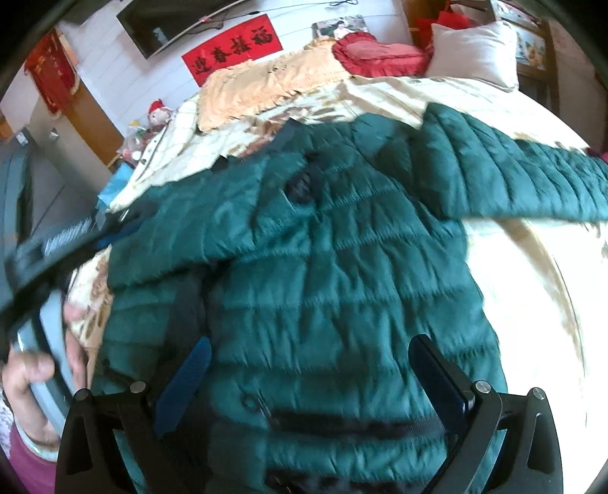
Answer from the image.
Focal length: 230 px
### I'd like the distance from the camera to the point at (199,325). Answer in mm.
187 millimeters

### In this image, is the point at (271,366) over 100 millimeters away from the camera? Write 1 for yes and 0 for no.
1

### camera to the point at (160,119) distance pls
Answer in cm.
90 centimeters

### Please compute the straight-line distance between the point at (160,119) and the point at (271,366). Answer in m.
1.40 meters

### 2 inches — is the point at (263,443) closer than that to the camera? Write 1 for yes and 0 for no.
0

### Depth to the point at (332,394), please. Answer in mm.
124 millimeters

